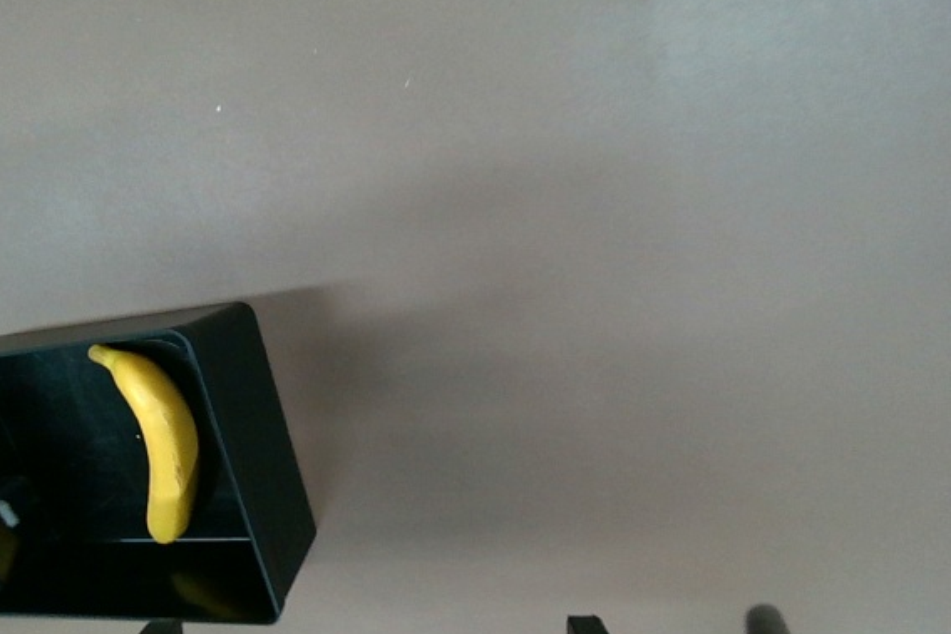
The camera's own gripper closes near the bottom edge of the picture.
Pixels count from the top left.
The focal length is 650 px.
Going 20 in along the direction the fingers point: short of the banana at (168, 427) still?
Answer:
no
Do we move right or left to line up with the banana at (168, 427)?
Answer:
left
